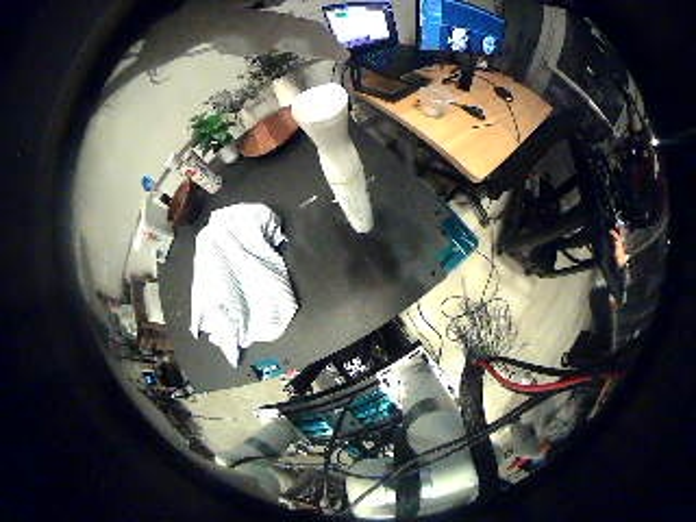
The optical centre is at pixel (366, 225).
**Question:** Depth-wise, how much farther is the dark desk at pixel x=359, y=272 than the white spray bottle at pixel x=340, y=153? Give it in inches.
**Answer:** ~5.7 inches

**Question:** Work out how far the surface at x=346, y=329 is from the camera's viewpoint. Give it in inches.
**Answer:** ~10.6 inches

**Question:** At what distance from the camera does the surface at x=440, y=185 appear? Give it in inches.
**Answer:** ~48.7 inches

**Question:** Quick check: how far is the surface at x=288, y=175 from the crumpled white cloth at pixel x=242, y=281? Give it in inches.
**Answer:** ~12.2 inches

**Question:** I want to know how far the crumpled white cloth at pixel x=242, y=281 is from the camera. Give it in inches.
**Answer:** ~12.3 inches

